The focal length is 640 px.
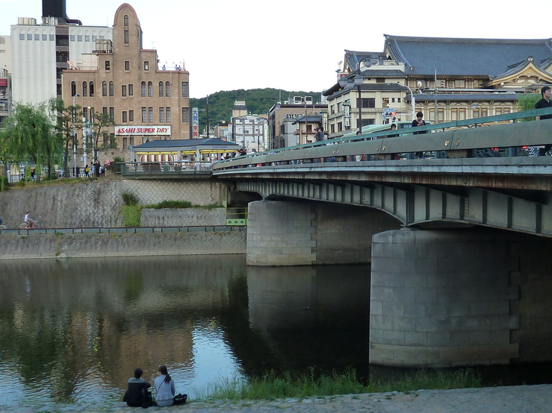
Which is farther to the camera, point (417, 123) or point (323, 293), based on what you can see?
point (323, 293)

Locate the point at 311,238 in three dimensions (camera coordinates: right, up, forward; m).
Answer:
(2.64, -2.41, 47.46)

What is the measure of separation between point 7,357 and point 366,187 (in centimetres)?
1577

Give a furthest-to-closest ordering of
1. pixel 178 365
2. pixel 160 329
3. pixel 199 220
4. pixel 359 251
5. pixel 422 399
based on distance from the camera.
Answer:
pixel 199 220 → pixel 359 251 → pixel 160 329 → pixel 178 365 → pixel 422 399

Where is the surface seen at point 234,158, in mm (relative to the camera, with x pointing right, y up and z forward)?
(-3153, 3761, 50044)

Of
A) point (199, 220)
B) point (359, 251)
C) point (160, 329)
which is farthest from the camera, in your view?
point (199, 220)

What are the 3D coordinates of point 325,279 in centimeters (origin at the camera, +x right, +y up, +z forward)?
(325, -475, 4168)

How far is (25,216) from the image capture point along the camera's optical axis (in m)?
60.6

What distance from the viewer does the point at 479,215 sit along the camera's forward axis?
18.2 meters

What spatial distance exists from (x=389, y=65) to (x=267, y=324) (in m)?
50.8

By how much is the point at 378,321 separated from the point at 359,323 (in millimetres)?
7529

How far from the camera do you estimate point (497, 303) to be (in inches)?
815

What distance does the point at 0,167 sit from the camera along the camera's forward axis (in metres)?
79.4

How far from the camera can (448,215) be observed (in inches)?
774

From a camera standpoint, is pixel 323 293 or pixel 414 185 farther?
pixel 323 293

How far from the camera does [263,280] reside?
4194 cm

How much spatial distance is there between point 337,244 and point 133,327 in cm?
2097

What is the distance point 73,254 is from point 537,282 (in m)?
41.0

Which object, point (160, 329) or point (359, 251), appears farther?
point (359, 251)

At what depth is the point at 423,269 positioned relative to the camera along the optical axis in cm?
2079

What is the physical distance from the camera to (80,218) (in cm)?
6158

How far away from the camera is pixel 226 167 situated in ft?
169

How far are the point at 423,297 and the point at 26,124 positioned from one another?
59184mm
